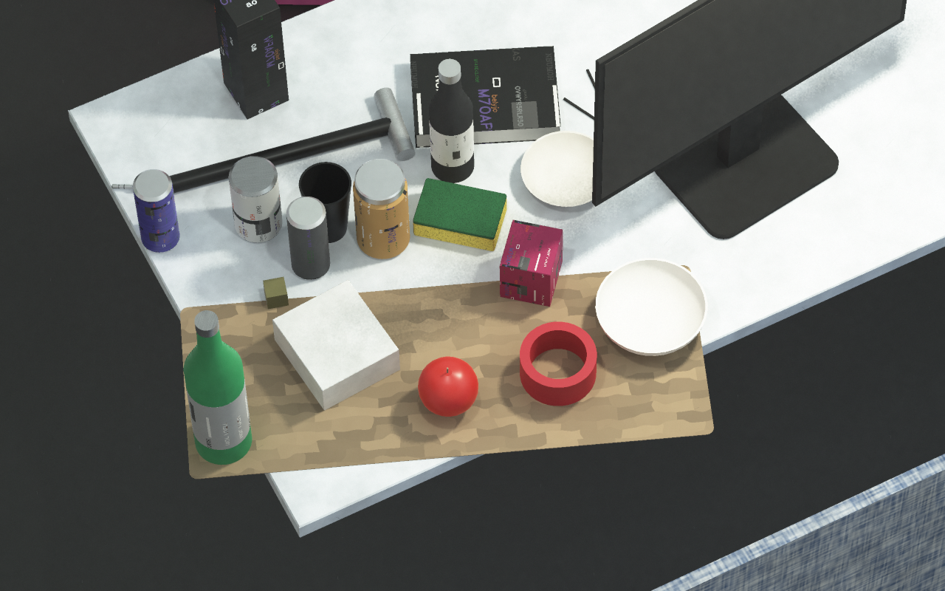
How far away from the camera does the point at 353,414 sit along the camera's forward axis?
488.0cm

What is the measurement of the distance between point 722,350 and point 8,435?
1109 millimetres

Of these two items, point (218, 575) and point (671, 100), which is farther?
point (218, 575)

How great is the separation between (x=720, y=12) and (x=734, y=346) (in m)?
1.078

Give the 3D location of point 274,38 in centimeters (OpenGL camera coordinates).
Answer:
(-27.1, 35.2, -501.7)

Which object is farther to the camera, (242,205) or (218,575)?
(218,575)

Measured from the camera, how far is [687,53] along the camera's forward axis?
473.6cm

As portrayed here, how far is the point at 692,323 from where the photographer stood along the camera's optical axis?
493.0 centimetres

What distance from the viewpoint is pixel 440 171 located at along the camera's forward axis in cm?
505.9

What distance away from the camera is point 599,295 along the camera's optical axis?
194.11 inches

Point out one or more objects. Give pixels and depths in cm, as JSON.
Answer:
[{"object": "bottle", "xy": [217, 395], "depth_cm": 469.0}, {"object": "cup", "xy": [330, 193], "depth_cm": 501.3}]

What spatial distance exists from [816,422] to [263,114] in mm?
1049

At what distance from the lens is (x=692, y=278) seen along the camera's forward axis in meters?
4.940

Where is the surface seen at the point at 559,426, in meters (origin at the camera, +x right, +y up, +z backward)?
(0.116, -0.174, -4.865)

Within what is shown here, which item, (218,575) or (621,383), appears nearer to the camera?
(621,383)

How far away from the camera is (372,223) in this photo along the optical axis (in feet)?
16.180

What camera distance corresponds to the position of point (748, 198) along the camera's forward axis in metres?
5.043

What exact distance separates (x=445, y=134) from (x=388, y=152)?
151 millimetres
